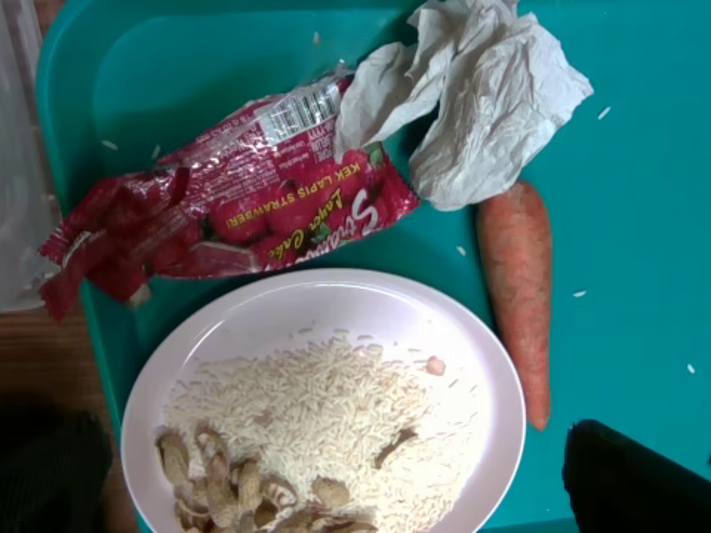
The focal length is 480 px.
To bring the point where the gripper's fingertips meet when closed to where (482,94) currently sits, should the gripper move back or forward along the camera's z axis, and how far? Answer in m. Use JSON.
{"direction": "forward", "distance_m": 0.050}

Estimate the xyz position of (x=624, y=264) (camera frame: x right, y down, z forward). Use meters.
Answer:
(0.128, -0.001, 0.233)

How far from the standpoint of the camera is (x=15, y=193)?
7.29 inches

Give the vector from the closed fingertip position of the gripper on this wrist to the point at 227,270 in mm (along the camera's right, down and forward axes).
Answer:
(-46, -33, 94)

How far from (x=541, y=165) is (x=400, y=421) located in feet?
0.44

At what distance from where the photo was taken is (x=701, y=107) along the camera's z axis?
0.21 metres

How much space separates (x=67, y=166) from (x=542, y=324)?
203 millimetres

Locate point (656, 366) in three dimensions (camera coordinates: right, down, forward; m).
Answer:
(0.158, 0.052, 0.256)

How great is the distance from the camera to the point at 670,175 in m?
0.22

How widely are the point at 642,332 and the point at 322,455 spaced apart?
17.2 centimetres

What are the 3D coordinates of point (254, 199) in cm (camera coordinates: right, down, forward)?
(-3.8, -2.5, 18.0)

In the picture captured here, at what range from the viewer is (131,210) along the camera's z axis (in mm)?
170

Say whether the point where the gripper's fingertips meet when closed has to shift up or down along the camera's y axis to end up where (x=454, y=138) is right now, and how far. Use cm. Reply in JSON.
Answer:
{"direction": "up", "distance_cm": 7.6}

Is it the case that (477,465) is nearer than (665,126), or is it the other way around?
(665,126)

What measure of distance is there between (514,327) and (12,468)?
189 millimetres

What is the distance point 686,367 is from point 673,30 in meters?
0.17

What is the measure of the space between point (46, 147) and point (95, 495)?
0.13 meters

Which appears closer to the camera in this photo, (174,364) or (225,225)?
(225,225)

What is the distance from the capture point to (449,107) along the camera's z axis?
0.517 feet

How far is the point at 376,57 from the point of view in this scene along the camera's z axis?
17.2cm

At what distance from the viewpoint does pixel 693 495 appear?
6.5 cm

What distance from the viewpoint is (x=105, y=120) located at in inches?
7.13

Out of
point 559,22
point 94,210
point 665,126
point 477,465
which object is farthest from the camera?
point 477,465

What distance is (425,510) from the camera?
0.26 meters

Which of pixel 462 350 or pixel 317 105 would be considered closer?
pixel 317 105

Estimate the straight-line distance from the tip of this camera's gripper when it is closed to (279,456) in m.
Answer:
0.15

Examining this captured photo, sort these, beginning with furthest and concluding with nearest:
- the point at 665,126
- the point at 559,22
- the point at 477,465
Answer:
the point at 477,465 → the point at 665,126 → the point at 559,22
